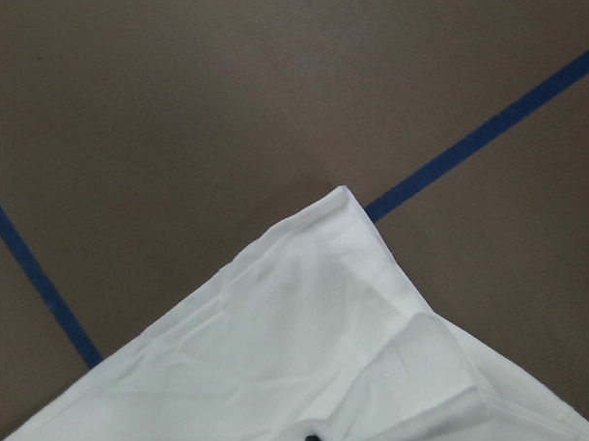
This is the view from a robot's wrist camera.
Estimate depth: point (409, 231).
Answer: 23.5 cm
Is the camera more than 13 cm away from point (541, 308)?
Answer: yes
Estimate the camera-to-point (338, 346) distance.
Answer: 23.0 cm
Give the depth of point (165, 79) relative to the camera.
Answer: 24.8 cm
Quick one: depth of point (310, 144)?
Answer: 24.0 cm
